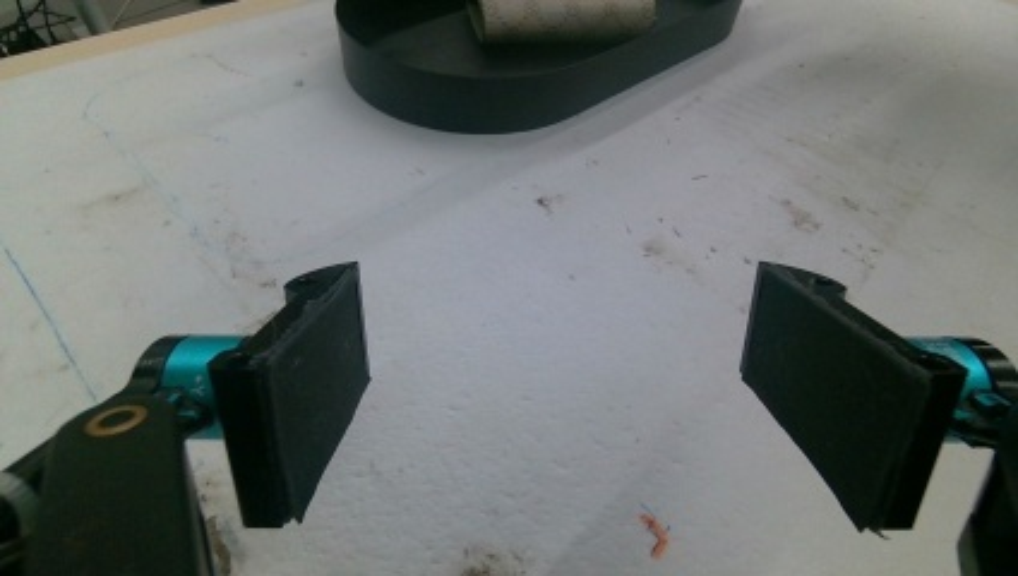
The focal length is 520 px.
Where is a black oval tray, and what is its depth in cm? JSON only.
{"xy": [454, 85], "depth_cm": 23.9}
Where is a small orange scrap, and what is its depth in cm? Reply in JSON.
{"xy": [656, 529], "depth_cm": 14.2}
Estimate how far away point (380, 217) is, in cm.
21.5
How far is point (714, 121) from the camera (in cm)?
28.5
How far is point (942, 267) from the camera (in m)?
0.22
